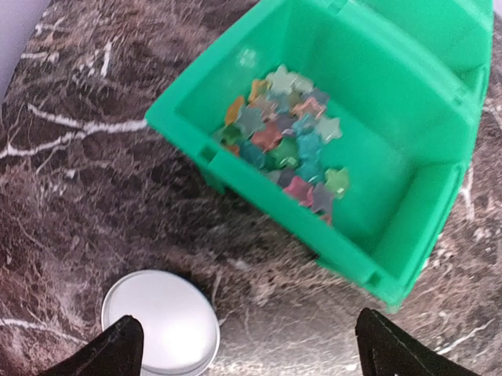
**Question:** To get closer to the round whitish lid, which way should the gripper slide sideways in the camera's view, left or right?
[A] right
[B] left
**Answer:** [B]

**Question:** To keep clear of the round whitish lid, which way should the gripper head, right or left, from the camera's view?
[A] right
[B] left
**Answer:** [A]

